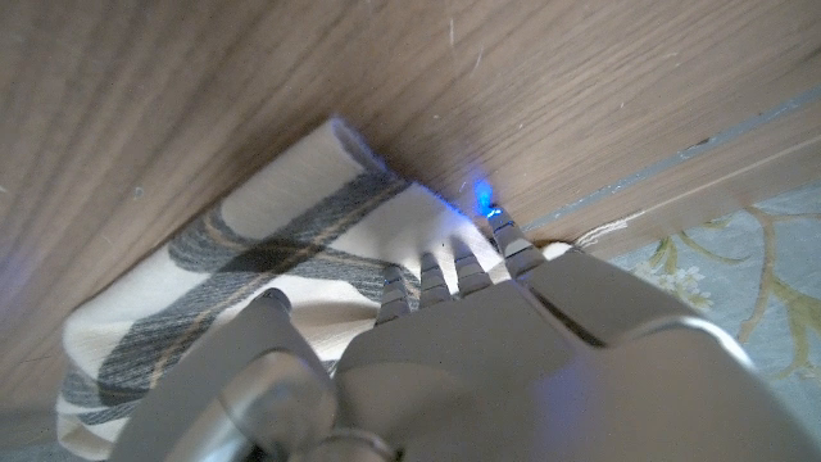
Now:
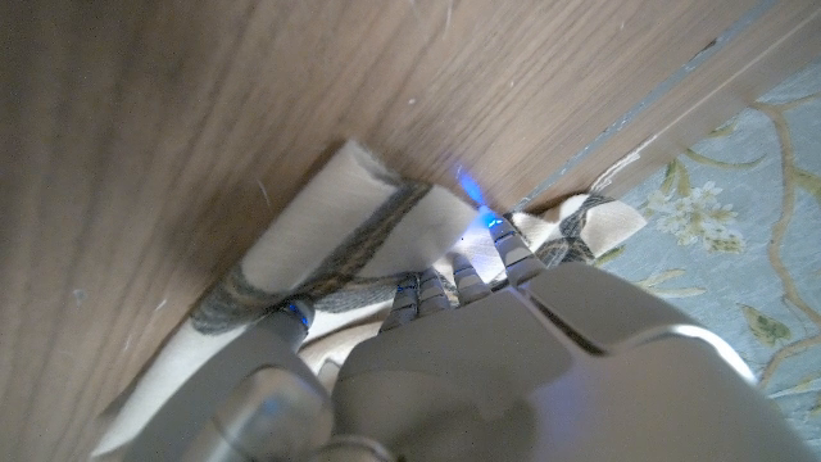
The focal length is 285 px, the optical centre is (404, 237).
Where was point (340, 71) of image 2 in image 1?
[386, 79]
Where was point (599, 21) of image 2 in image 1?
[602, 96]
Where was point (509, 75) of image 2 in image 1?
[520, 118]
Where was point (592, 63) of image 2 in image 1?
[593, 128]
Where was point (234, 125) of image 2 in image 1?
[297, 96]
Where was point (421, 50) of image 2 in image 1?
[451, 80]
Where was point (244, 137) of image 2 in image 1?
[301, 108]
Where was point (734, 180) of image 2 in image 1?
[716, 271]
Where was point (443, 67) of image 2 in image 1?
[466, 97]
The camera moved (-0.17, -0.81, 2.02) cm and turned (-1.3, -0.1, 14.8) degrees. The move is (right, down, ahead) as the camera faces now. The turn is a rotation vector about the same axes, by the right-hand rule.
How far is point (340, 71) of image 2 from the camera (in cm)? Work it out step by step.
In image 1: (386, 79)
Lens distortion: small, but non-square pixels can throw off triangulation
Depth by eye ≈ 7.4 cm
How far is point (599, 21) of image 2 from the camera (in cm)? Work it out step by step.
In image 1: (602, 96)
Lens distortion: small, but non-square pixels can throw off triangulation
Depth by eye ≈ 10.7 cm
